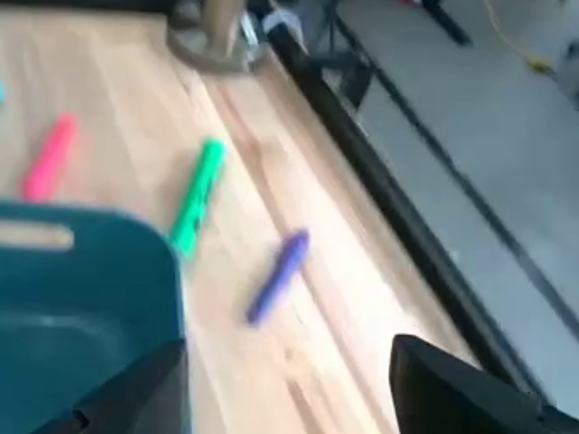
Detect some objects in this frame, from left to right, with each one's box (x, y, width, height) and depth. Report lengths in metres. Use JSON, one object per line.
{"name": "pink marker", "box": [22, 114, 54, 88], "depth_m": 0.361}
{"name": "green marker", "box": [170, 138, 54, 121], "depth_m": 0.367}
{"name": "purple marker", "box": [247, 229, 63, 97], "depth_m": 0.378}

